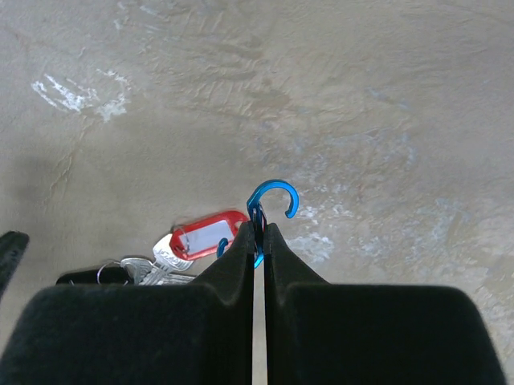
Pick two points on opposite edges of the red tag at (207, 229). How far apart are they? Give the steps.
True size ≈ 2.2 cm
Endpoints: (204, 217), (215, 251)
Apparent size = √((215 - 204)² + (251 - 217)²) = 36 px
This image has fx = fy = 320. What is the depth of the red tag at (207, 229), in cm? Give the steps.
Depth = focal length × true size / apparent size = 320 × 2.2 / 36 = 19.6 cm
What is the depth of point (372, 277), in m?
0.20
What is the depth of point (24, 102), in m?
0.16
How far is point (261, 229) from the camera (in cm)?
13.3
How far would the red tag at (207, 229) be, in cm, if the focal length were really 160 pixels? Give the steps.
Depth = focal length × true size / apparent size = 160 × 2.2 / 36 = 9.8 cm
